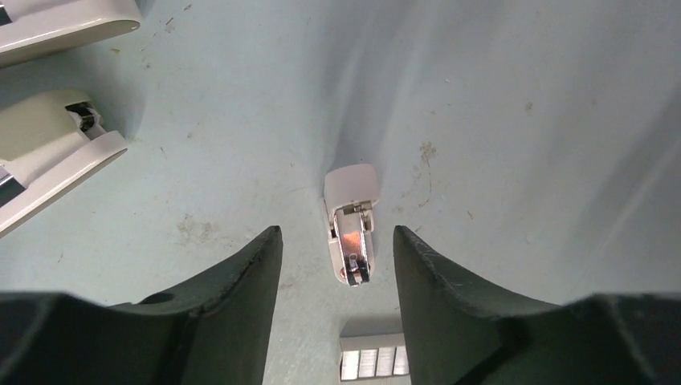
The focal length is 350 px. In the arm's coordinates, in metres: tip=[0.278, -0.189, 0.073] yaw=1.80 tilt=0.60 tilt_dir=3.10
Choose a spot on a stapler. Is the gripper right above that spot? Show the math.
Stapler: pixel (58, 146)
Spot straight below the gripper: (319, 190)
Offset right in the picture: about -0.121 m
Offset up in the picture: about 0.035 m
Picture right, in the arm's axes = (cos(yaw), sin(yaw)) = (cos(1.80), sin(1.80)) = (-0.227, 0.974)
Picture up, in the arm's axes = (-sin(yaw), cos(yaw)) = (-0.974, -0.227)
Move = offset right * picture right + offset up * picture up = -0.121 * (-0.227, 0.974) + 0.035 * (-0.974, -0.227) = (-0.007, -0.126) m
New position = tip + move = (0.278, -0.189) + (-0.007, -0.126) = (0.271, -0.315) m
Length of the move = sqrt((-0.007)^2 + (-0.126)^2) = 0.126 m
Lined up (within 0.02 m)? 0.126 >= 0.02, so no
